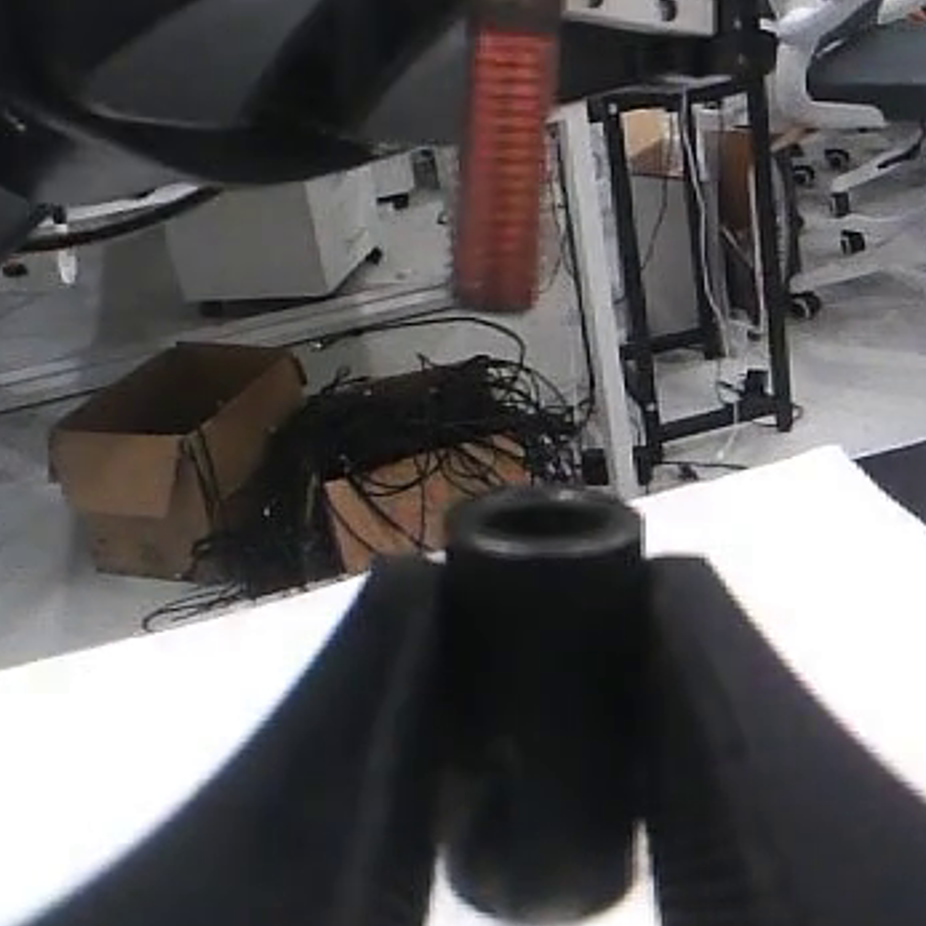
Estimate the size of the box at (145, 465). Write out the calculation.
True size ≈ 41.5 cm
Edges: (92, 546), (224, 346)
Size in pixels = √((224 − 92)² + (546 − 346)²) = 240 px
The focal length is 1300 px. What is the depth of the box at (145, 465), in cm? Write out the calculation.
Distance from the camera = focal length × true size / size in pixels = 1300 × 41.5 / 240 = 224.8 cm
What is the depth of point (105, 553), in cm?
227.4
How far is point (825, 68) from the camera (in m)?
2.69
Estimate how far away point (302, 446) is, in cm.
219.1
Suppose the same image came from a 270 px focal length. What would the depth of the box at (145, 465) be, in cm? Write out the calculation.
Distance from the camera = focal length × true size / size in pixels = 270 × 41.5 / 240 = 46.7 cm
